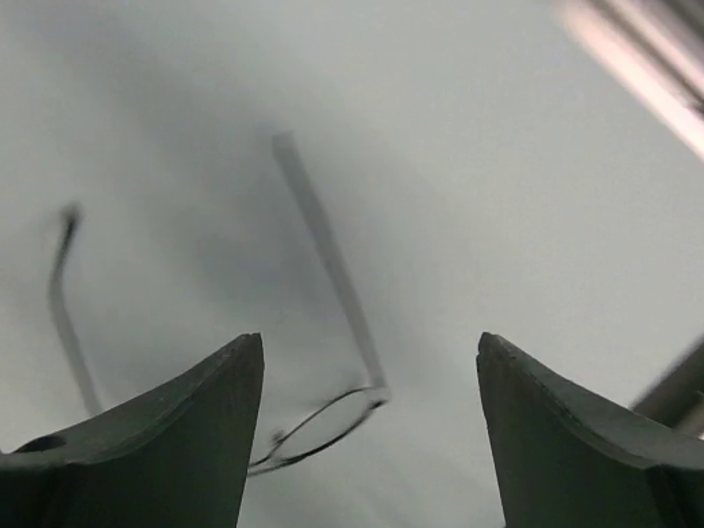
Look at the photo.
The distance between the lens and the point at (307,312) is 28.4 cm.
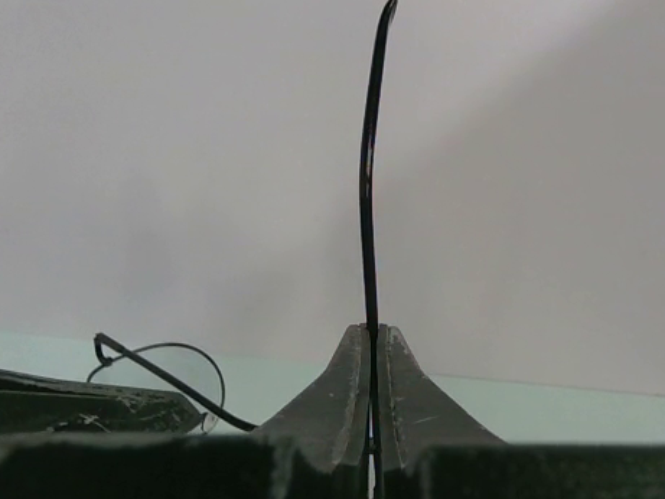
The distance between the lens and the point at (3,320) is 70.8 cm.
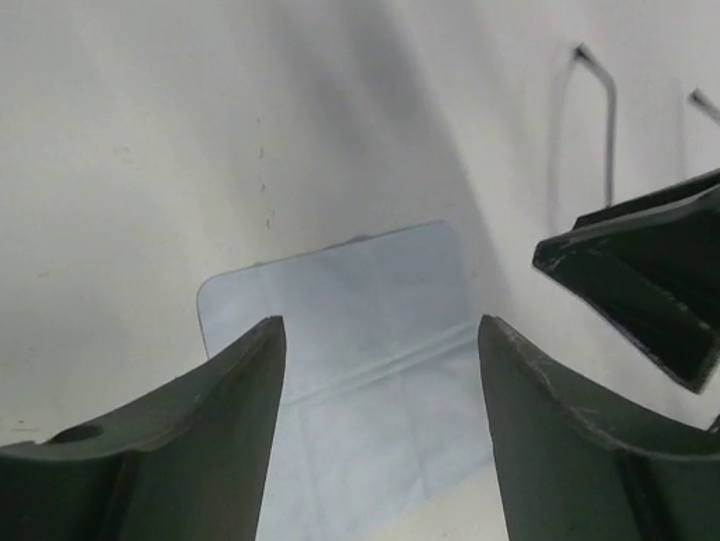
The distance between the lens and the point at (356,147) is 26.6 cm.
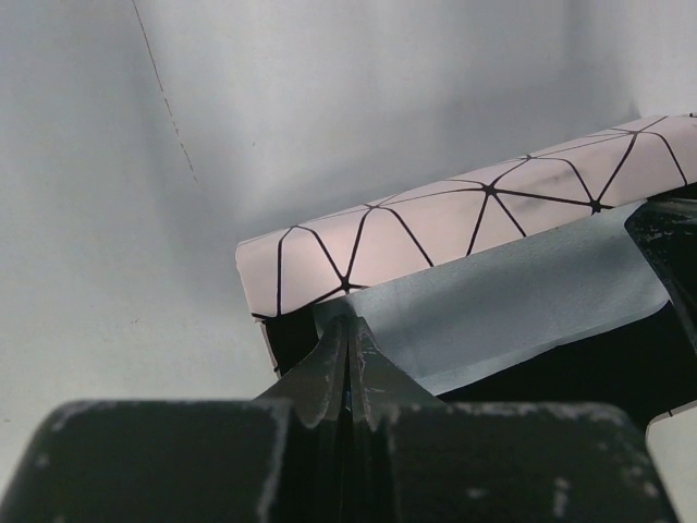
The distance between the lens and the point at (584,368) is 16.7 cm.
